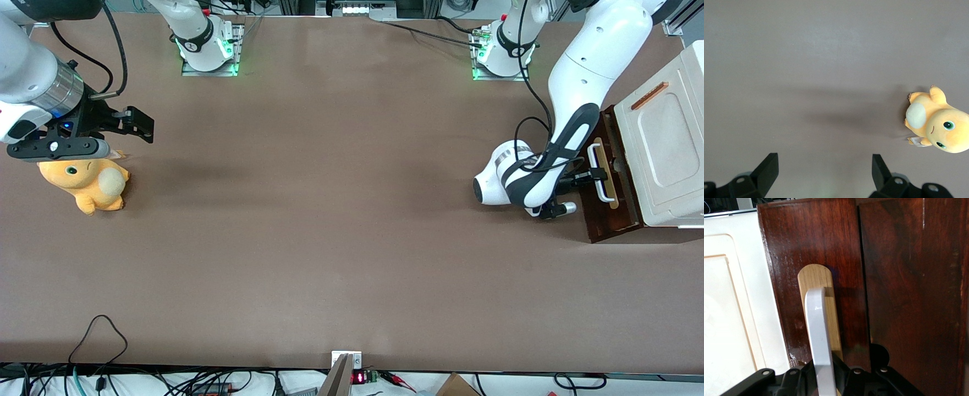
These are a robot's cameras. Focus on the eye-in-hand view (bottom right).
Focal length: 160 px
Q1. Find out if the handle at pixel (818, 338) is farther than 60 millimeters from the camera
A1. yep

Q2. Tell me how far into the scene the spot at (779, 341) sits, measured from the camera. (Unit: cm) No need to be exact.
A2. roughly 18 centimeters

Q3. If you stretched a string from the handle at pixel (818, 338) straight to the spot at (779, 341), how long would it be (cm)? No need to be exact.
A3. roughly 8 centimeters

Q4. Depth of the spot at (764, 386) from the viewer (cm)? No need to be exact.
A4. roughly 10 centimeters

